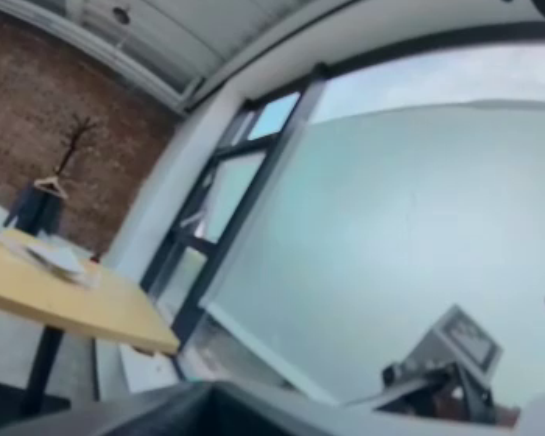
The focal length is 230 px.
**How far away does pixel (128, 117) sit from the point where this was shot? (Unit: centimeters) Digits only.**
260.4

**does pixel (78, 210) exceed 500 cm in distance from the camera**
no

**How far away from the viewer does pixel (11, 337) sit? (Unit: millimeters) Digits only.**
717

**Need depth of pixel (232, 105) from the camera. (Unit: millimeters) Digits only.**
2323

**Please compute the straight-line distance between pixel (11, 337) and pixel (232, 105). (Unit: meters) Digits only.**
2.693

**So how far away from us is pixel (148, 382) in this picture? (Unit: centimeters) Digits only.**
76.2

